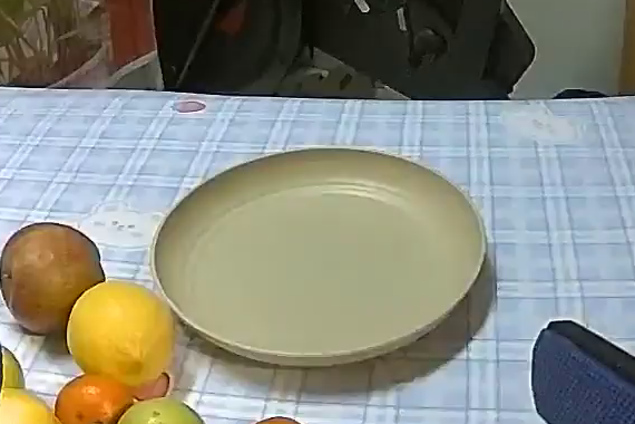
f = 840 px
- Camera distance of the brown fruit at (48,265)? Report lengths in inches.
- Roughly 17.4 inches.
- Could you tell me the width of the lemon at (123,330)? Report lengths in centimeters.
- Around 5.5 centimeters, I'd say.
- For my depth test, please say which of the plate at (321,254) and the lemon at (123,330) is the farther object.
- The plate.
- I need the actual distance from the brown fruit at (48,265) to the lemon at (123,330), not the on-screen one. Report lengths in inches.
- Roughly 2.7 inches in a straight line.
